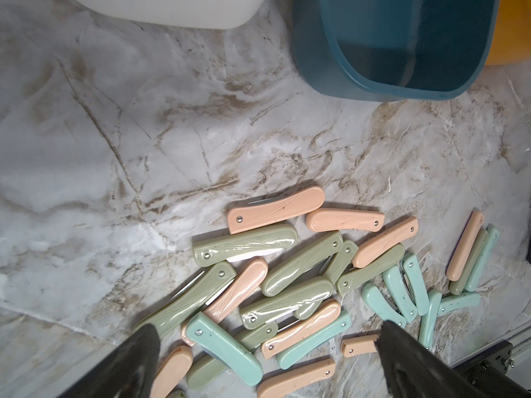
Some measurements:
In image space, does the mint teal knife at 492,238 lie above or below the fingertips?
Above.

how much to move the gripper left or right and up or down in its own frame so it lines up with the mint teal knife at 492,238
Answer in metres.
Right 0.34 meters, down 0.10 meters.

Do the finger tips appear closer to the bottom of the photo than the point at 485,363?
No.

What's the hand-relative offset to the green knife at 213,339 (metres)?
Left 0.05 meters, down 0.10 meters, forward 0.07 meters.

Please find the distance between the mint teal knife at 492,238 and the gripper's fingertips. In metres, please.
0.42 meters.

